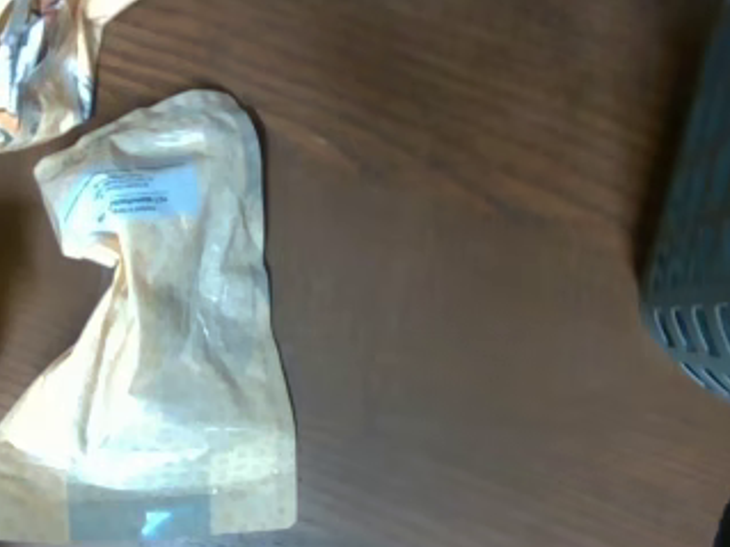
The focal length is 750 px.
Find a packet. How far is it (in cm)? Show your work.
Location: (140, 447)
Opposite edges: (137, 111), (137, 536)
Size in pixels = 536 − 111 = 425 px
True size ≈ 21.1 cm
Depth = focal length × true size / size in pixels = 750 × 21.1 / 425 = 37.2 cm
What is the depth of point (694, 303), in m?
0.290
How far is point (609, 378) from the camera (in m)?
0.378
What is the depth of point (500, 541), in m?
0.375
